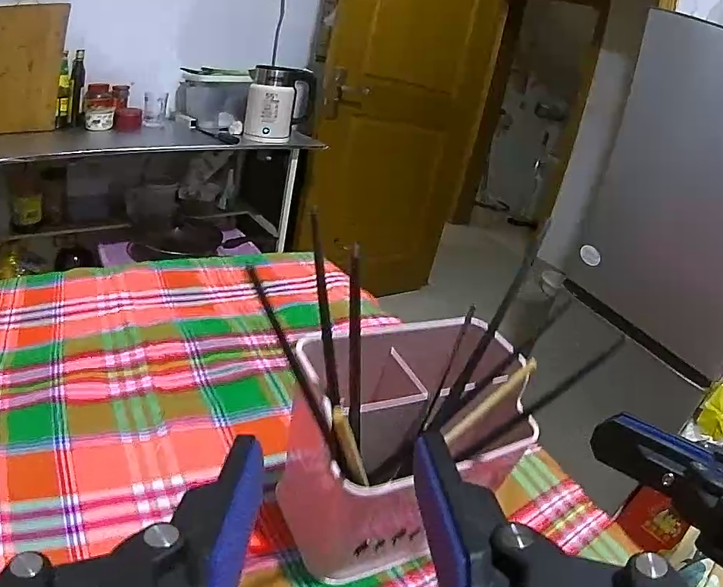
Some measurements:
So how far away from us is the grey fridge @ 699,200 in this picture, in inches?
32.3
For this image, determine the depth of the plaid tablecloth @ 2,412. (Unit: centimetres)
29.8
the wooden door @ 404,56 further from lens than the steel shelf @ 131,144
yes
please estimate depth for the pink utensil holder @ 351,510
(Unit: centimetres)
22.8
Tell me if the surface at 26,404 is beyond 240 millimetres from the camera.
yes
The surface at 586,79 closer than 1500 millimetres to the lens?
no
